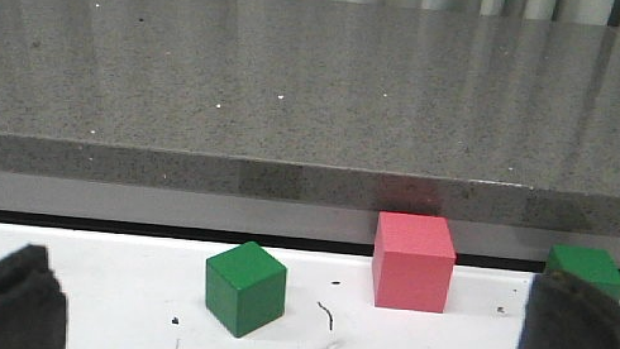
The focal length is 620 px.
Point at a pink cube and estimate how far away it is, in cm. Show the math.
Pixel: (414, 252)
Edge pixels: (409, 309), (418, 215)
Apparent size = √((418 − 409)² + (309 − 215)²) = 94 px
True size ≈ 8.2 cm
Distance = focal length × true size ÷ apparent size = 620 × 8.2 ÷ 94 = 54.1 cm
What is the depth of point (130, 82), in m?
0.686
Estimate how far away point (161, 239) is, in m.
0.593
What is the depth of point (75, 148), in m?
0.561
